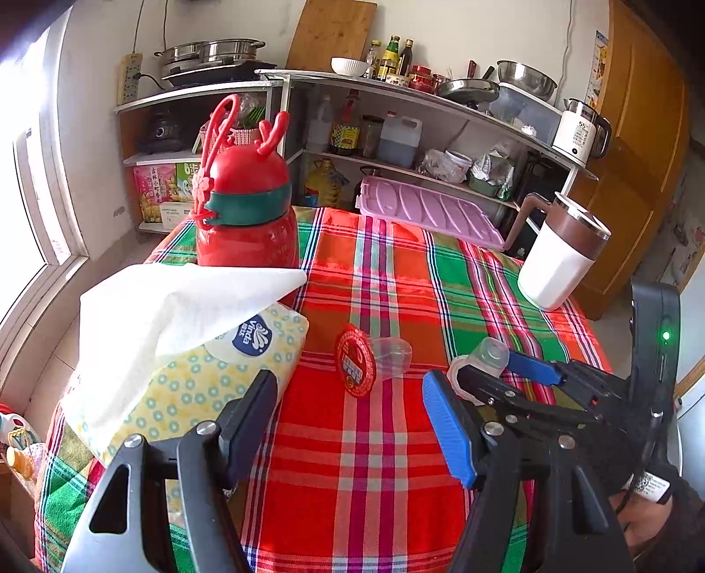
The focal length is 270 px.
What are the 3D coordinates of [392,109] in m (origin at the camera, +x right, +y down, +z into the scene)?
(0.182, -0.802, 0.902)

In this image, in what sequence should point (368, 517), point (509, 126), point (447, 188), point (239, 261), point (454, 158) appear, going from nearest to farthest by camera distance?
point (368, 517)
point (239, 261)
point (509, 126)
point (454, 158)
point (447, 188)

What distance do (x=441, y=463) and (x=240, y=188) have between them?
0.211 metres

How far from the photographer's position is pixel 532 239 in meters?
0.904

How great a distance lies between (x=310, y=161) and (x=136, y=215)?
85.4 centimetres

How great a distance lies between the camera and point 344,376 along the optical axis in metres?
0.178

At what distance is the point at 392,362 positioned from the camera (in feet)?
0.633

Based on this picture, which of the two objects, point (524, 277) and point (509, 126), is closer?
point (524, 277)

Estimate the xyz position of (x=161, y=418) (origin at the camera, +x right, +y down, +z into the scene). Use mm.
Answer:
(-82, 51, 90)

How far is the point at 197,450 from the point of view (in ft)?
0.201

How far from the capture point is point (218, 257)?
160mm

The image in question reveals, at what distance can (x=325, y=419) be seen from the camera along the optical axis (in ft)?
0.527

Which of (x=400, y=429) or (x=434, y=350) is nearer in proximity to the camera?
(x=400, y=429)

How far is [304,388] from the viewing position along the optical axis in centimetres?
17.4

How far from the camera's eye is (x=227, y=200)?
14.0 centimetres

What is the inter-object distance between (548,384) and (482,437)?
0.149 m

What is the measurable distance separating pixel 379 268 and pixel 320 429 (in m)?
0.173
